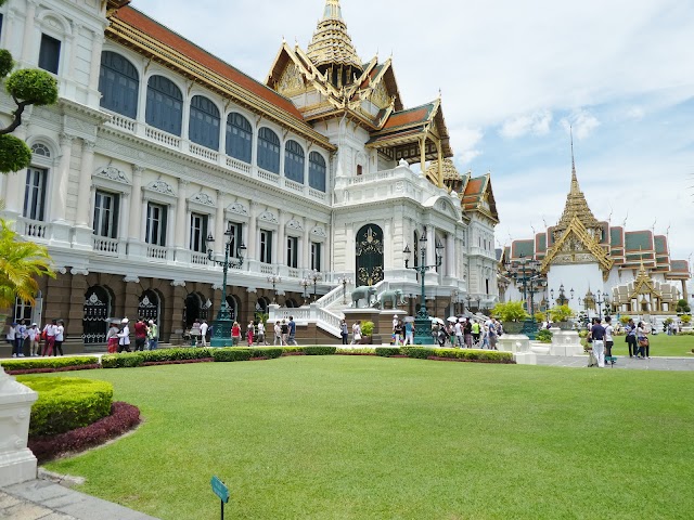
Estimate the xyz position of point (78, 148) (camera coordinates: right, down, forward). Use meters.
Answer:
(-10.94, -4.53, 20.27)

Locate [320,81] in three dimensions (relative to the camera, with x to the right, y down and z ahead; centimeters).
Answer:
(-201, -1352, 3766)

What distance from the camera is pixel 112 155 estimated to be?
2214 cm

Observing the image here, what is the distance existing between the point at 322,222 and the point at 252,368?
22.1m

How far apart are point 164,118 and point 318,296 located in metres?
14.8

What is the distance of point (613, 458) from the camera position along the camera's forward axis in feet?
17.1

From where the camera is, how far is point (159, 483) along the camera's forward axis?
15.2ft

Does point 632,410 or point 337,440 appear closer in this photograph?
point 337,440

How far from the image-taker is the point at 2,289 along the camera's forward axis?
6.46 m

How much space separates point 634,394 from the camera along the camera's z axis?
9352mm

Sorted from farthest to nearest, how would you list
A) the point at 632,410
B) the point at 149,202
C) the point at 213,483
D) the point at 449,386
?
1. the point at 149,202
2. the point at 449,386
3. the point at 632,410
4. the point at 213,483

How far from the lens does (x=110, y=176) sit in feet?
72.5

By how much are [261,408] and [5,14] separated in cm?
1887

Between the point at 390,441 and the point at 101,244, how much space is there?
1946cm

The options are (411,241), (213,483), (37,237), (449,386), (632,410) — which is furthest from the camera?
(411,241)

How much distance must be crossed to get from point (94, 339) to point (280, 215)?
555 inches

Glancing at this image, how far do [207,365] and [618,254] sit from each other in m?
72.0

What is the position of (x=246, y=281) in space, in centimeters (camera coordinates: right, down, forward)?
(-569, 120, 2820)

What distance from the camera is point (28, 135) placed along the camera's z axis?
18.4 meters

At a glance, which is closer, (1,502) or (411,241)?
(1,502)

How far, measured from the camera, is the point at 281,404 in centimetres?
816

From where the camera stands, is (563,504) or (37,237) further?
(37,237)

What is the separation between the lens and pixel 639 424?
6.78 metres
